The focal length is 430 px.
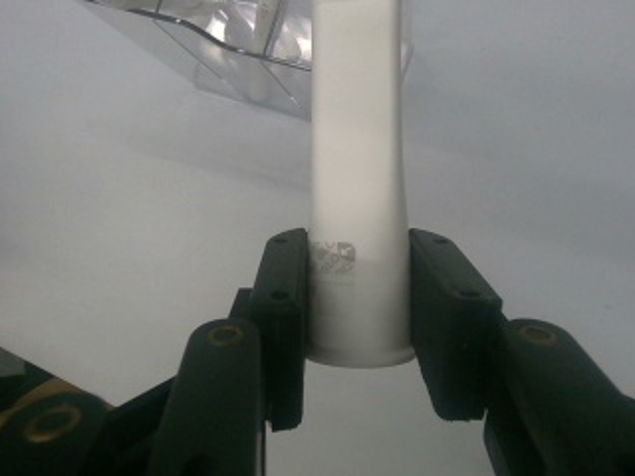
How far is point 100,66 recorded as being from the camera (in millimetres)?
287

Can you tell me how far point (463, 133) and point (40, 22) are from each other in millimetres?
298

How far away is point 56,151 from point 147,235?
0.093m

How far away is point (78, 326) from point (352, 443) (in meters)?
0.192

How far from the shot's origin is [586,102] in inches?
8.70

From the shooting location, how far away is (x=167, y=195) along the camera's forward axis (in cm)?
27.2

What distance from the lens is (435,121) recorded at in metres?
0.237

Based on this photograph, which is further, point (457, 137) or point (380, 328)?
point (457, 137)

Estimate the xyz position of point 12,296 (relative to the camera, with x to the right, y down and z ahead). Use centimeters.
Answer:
(-21.3, 4.1, 29.7)

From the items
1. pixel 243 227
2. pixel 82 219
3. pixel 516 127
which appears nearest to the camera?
pixel 516 127

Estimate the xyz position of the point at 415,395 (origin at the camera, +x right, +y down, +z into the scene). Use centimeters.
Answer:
(5.3, 8.6, 23.4)

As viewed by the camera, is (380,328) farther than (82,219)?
No

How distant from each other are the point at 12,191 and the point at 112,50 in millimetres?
122

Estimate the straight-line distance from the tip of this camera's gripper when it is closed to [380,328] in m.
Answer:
0.025

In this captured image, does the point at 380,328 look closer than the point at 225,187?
Yes

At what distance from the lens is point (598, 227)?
218 mm

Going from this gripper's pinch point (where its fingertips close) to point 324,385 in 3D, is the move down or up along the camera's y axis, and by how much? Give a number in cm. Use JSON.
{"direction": "down", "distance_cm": 7.8}

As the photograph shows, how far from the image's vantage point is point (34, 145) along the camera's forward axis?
297 mm

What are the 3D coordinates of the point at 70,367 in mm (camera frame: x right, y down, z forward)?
(-165, 87, 284)

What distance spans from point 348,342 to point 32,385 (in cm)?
42.3

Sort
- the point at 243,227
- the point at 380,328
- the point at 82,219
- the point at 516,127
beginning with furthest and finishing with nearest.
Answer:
the point at 82,219, the point at 243,227, the point at 516,127, the point at 380,328

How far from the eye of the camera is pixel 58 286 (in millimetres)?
288

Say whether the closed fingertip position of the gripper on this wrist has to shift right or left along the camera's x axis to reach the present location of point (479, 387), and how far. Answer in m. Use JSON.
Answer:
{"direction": "right", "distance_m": 0.021}

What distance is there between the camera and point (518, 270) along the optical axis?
0.225 m

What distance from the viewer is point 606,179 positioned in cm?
21.8

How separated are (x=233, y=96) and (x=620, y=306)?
0.240 m

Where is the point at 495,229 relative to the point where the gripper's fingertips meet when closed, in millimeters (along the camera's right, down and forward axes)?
(86, -11, 116)
